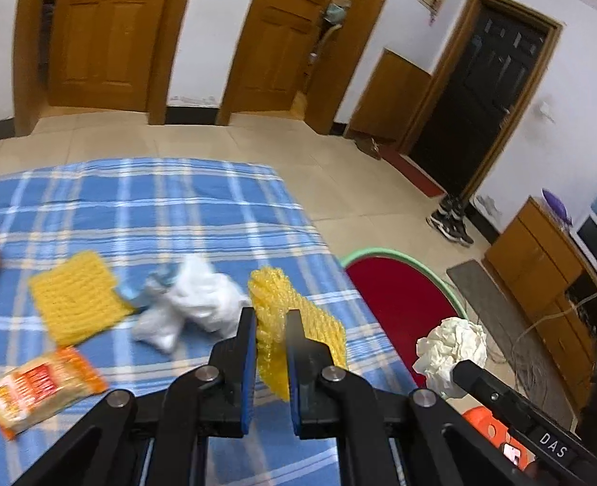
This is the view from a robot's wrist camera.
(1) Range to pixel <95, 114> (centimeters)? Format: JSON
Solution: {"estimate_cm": 142.9}
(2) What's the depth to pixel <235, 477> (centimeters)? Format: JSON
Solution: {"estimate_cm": 15.6}
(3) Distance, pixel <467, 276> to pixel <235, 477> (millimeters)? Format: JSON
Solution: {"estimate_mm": 1755}
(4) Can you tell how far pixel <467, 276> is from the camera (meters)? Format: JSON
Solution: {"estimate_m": 1.552}
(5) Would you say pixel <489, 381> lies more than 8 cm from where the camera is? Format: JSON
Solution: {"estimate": true}
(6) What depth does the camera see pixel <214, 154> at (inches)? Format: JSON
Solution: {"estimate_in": 59.6}
